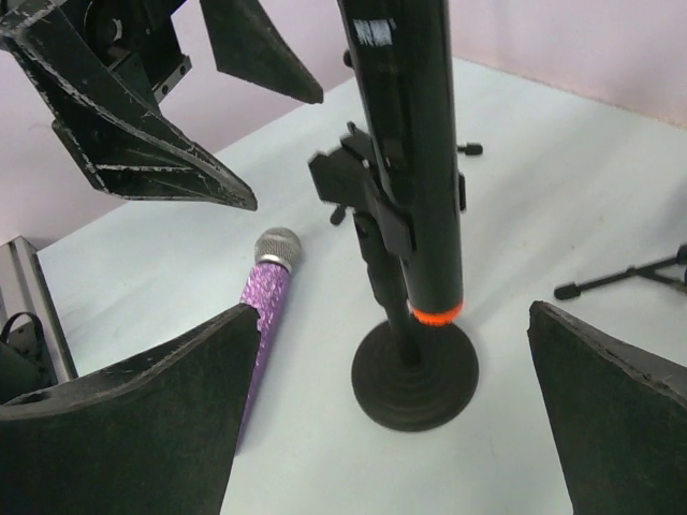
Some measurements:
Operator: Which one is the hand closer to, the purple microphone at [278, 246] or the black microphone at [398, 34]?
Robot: The nearer one: the black microphone.
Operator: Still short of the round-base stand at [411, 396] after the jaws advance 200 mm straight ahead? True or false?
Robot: false
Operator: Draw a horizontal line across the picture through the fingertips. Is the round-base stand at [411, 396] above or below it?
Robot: In the picture, the round-base stand at [411, 396] is below the fingertips.
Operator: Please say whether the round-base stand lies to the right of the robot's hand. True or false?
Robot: true
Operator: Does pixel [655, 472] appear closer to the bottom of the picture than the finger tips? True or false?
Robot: True.
